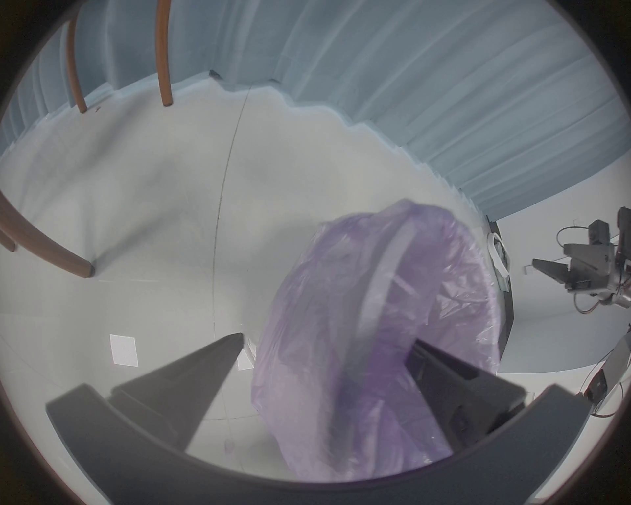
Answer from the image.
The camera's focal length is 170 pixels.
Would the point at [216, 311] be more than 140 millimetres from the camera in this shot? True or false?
True.
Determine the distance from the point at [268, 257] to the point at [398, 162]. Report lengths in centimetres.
64.2 centimetres.
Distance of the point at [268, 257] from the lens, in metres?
0.288 metres.
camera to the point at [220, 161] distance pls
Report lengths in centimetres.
28.7 centimetres.
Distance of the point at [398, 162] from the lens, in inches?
23.6 inches.
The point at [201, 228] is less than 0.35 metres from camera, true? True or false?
True.
